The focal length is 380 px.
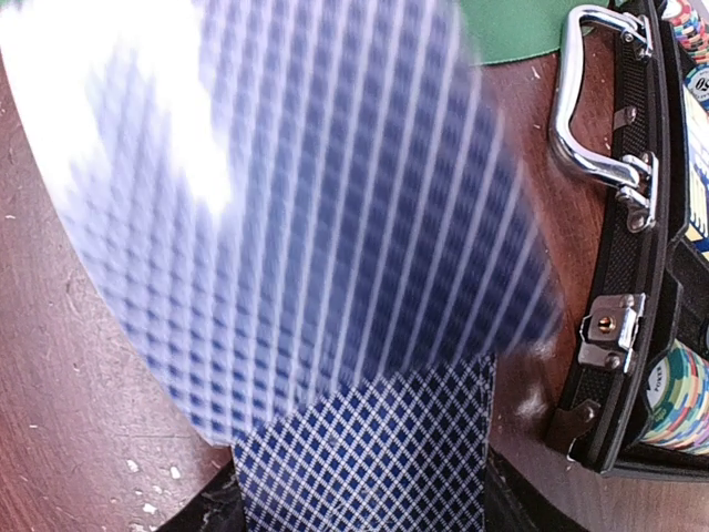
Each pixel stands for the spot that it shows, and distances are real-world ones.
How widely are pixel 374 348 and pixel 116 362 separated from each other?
7.2 centimetres

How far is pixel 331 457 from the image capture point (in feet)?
0.245

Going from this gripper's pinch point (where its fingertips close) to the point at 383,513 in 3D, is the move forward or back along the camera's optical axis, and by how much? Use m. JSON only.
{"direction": "back", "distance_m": 0.018}

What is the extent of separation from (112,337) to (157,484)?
0.045 metres

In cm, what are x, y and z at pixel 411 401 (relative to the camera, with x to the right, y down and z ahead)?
(1.2, 3.1, 7.9)

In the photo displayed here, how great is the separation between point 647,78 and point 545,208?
91mm

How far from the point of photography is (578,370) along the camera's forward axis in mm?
117

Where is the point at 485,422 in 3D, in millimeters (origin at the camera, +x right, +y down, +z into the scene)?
(30, 38, 80)

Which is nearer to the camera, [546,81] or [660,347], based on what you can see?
[660,347]

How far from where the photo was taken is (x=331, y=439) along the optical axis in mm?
75

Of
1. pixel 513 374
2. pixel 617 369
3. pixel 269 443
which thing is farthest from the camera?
pixel 513 374

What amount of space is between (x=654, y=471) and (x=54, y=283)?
20.7cm

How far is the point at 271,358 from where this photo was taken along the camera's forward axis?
0.257ft

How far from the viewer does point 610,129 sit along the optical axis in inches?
5.66

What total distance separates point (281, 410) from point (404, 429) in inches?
1.07

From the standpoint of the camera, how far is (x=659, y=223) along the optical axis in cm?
10.2

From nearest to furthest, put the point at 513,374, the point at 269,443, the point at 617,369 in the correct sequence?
the point at 269,443 → the point at 617,369 → the point at 513,374

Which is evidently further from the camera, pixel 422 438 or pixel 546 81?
pixel 546 81

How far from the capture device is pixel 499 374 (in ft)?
0.379

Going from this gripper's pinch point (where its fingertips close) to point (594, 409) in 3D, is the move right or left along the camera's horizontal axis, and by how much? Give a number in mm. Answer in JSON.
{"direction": "right", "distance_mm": 76}

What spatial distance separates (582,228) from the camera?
0.131 metres

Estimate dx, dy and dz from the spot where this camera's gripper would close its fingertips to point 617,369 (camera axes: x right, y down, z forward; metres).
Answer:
(0.080, -0.021, 0.005)

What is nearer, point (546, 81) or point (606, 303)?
point (606, 303)

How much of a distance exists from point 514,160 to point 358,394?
98mm

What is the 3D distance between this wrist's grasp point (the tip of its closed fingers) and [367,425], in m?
0.025

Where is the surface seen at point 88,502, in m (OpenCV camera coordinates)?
(-0.084, 0.074, 0.079)

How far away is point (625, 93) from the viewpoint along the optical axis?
0.455ft
